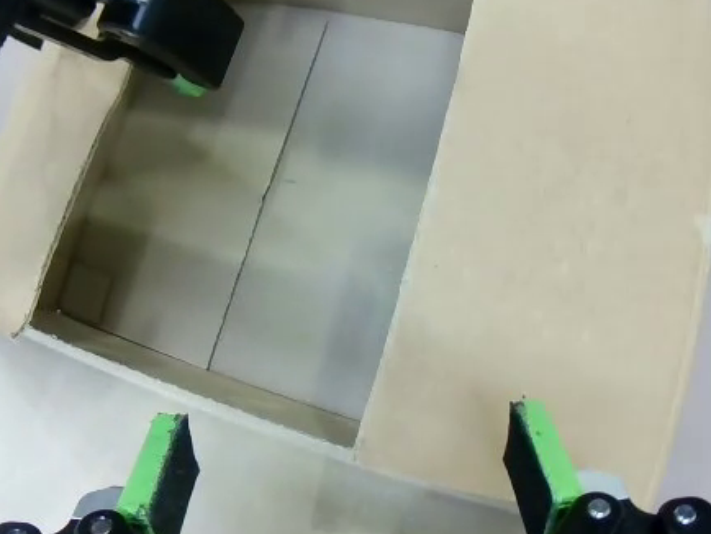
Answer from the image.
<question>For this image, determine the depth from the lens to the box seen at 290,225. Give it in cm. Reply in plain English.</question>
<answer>It's 35 cm away.</answer>
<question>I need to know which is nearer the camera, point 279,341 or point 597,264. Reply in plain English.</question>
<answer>Point 597,264 is closest.</answer>
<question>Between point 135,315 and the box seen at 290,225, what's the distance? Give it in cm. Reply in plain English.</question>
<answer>Approximately 12 cm.</answer>
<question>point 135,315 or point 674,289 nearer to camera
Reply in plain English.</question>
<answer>That's point 674,289.</answer>
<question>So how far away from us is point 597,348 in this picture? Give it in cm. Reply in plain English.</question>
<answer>I'd say 20 cm.</answer>
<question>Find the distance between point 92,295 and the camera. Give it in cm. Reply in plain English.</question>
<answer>36 cm.</answer>
